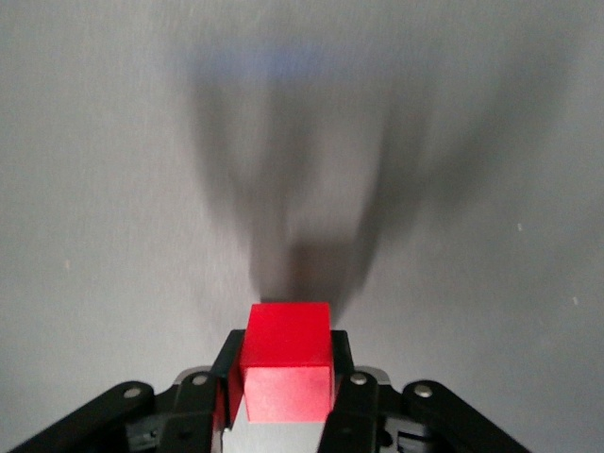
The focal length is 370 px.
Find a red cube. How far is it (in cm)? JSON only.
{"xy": [286, 363], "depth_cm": 12.9}
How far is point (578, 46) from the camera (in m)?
0.124
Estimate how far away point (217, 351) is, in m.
0.195
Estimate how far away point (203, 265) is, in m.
0.169
